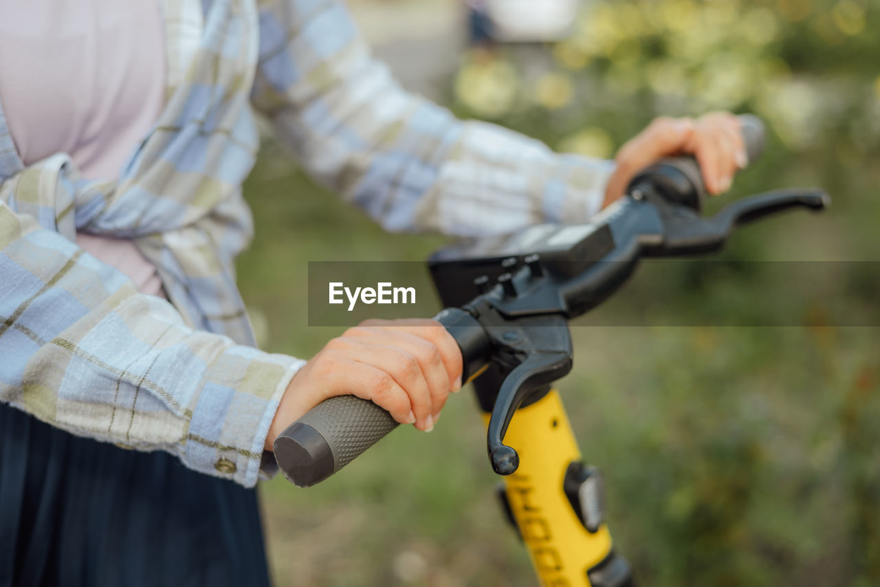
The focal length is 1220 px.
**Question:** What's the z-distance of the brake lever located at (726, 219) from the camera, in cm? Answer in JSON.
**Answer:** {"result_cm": 78.4}

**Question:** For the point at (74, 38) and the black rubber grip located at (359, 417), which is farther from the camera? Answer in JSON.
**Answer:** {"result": "point at (74, 38)"}

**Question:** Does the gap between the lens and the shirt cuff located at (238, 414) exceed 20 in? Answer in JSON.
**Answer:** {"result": true}

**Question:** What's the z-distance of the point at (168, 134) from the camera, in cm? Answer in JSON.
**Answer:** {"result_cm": 71.3}

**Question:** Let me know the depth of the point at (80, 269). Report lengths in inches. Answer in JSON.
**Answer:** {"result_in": 24.1}

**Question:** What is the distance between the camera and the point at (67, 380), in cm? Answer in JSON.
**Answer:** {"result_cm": 60.0}

